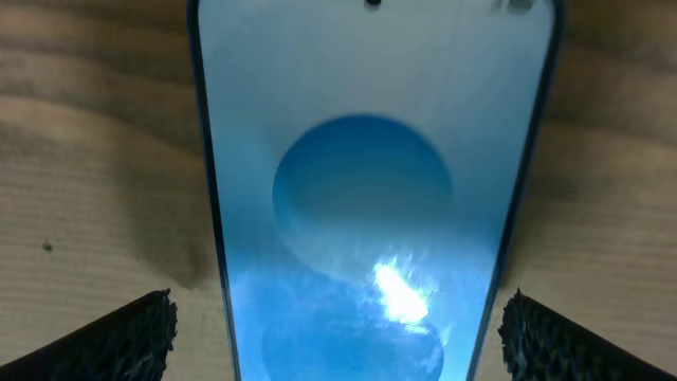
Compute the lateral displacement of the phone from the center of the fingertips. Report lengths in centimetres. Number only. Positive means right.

+0.8

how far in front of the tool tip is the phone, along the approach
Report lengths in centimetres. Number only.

0.6

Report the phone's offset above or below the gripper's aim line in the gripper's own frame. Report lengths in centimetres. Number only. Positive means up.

+5.7

